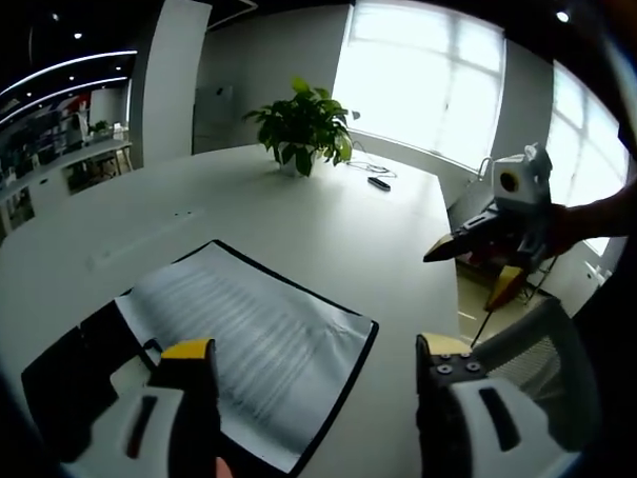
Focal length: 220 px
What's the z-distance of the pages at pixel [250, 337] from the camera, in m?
0.227
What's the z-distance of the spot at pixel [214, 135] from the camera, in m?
2.828
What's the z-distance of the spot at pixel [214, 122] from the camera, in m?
2.653
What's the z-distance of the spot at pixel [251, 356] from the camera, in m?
0.206
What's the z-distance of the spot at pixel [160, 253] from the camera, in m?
0.325
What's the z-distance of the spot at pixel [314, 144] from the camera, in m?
0.681
